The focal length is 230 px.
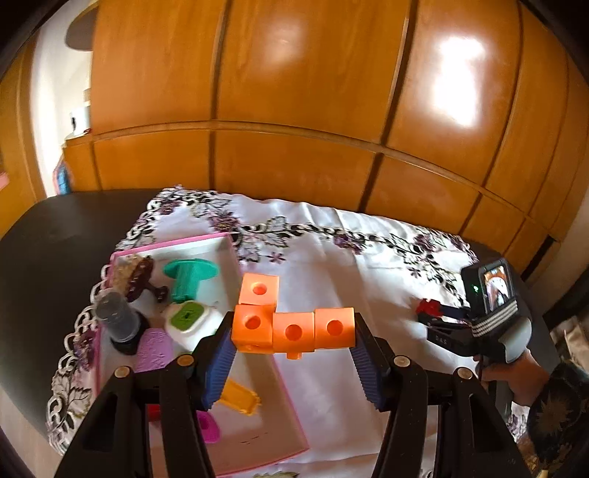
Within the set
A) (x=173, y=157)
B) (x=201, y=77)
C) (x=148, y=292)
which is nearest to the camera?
(x=148, y=292)

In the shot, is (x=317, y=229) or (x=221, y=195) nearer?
(x=317, y=229)

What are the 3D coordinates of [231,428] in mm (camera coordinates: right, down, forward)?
(-57, 161, 162)

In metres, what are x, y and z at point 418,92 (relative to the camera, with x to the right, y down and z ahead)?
(0.284, -0.373, 0.349)

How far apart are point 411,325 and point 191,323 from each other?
11.64 inches

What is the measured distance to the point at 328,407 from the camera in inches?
7.67

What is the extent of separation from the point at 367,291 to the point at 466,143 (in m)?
0.509

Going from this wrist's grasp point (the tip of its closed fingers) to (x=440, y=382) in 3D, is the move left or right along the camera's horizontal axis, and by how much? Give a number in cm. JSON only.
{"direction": "right", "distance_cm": 5.5}

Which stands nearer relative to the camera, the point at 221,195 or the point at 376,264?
the point at 376,264

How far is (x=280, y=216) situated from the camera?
1.429 ft

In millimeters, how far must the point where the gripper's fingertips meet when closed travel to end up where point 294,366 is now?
128

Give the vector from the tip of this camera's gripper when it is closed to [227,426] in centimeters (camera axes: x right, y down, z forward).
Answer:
(-6.1, 12.5, 3.3)

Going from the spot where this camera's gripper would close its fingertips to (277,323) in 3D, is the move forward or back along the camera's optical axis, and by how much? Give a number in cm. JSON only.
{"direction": "back", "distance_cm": 2.6}

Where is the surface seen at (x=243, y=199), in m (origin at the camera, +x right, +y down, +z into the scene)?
(-0.106, -0.124, 0.468)

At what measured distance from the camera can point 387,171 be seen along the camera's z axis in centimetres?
49.2

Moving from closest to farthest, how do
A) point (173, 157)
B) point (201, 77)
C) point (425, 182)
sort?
point (201, 77)
point (173, 157)
point (425, 182)

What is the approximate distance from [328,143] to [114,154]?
0.557 metres

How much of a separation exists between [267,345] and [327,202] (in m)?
0.497

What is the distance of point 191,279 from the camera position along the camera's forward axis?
249 millimetres

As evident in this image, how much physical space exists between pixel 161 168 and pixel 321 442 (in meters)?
0.619

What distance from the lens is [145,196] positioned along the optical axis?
44.9 cm

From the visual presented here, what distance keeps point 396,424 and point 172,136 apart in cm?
58.5

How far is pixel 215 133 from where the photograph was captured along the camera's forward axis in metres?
0.427

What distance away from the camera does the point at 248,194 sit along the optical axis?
533 millimetres

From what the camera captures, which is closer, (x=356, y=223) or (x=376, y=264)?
(x=376, y=264)

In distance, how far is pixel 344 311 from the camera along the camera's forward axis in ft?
0.353

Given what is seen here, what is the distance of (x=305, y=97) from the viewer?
1.251 ft
